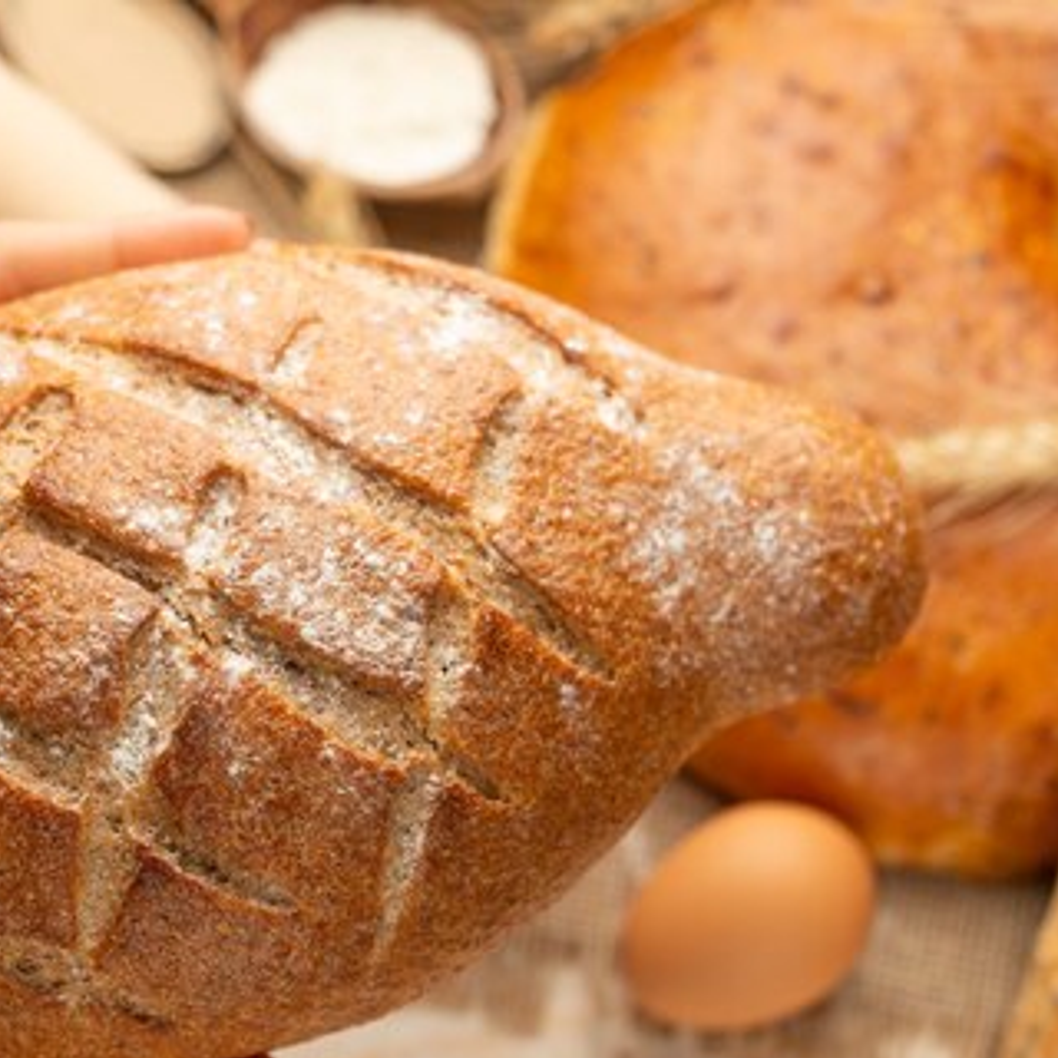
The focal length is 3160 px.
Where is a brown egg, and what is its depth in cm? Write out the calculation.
Position in the image: (748, 917)
Endpoints: (636, 1000), (861, 841)
Size in the image = √((861 - 636)² + (1000 - 841)²) = 276 px
Physical size ≈ 5.7 cm
Distance = focal length × physical size / size in the image = 3160 × 5.7 / 276 = 65.3 cm
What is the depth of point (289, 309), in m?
0.537
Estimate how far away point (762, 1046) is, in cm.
69.0
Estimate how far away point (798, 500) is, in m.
0.543
